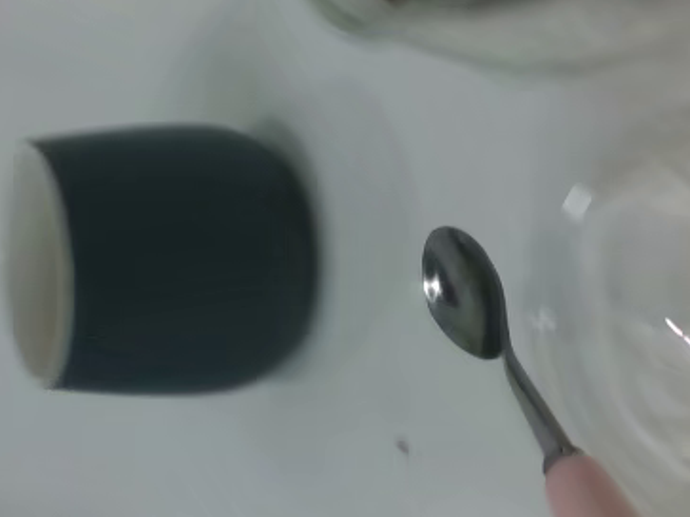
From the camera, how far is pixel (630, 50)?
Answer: 26.6 centimeters
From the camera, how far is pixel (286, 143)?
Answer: 40.0 centimeters
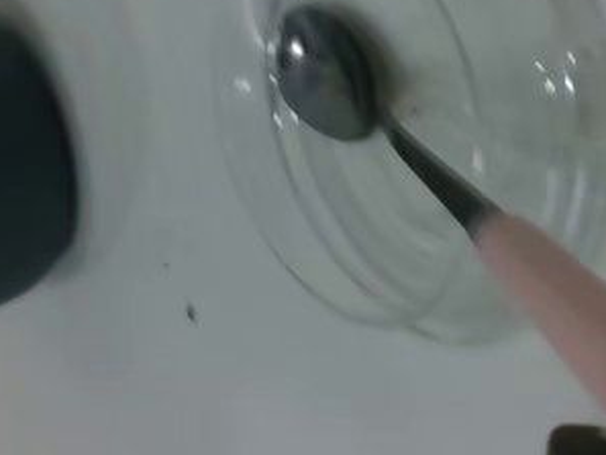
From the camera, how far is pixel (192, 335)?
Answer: 33.5 centimeters
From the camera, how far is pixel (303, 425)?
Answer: 30.1 centimeters
